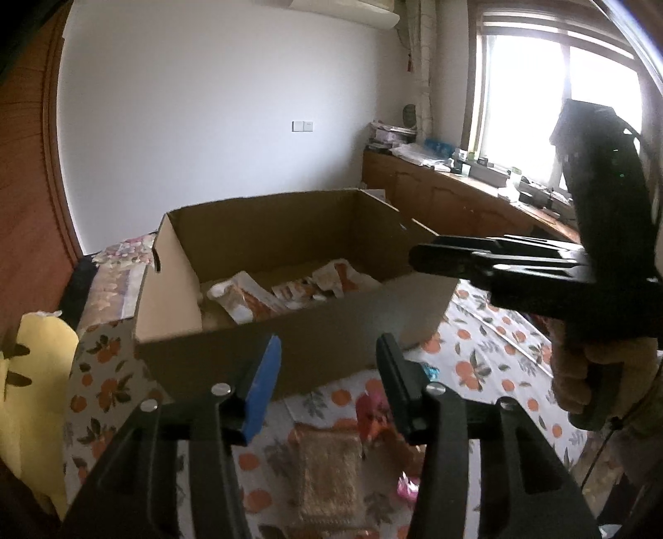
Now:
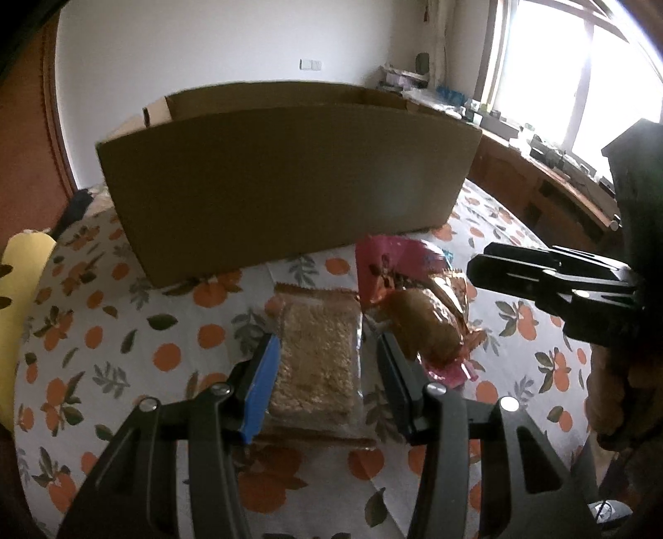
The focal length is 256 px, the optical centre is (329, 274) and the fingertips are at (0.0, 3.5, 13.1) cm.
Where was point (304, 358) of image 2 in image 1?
[321, 480]
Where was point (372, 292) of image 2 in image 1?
[369, 431]
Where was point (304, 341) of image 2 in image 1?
[320, 468]
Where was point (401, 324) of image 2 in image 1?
[392, 447]
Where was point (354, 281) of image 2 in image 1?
[354, 411]
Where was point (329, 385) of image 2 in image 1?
[340, 497]
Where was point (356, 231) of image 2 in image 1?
[356, 361]
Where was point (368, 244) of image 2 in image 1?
[365, 397]
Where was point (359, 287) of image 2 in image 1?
[358, 421]
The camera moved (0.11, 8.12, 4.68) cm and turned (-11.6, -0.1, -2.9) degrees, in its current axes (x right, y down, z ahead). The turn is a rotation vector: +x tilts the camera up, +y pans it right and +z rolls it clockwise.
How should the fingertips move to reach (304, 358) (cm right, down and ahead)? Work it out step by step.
In image 1: (321, 480)
Lens distortion: too large to triangulate
Estimated depth ≈ 13.1 cm
Right of the camera ≈ -1.3 cm
Down from the camera ≈ 4.5 cm
From the fingertips = (right, down, depth) − fingertips = (-1.3, 4.5, 13.1) − (0.0, 3.5, 13.1) = (-1.3, 1.0, 0.0) cm
If I closed now, would that point be between the fingertips? yes
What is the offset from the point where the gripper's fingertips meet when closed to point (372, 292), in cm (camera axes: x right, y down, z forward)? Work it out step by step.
In image 1: (369, 431)
Lens distortion: too large to triangulate
Estimated depth ≈ 15.6 cm
Right of the camera = (x − centre x) × depth ÷ focal length = (372 − 329) × 15.6 ÷ 256 = 2.6 cm
Down from the camera = (y − centre y) × depth ÷ focal length = (292 − 274) × 15.6 ÷ 256 = 1.1 cm
From the fingertips = (right, down, depth) − fingertips = (2.6, 1.1, 15.6) − (0.0, 3.5, 13.1) = (2.6, -2.4, 2.5) cm
If I closed now, would that point be between the fingertips? no
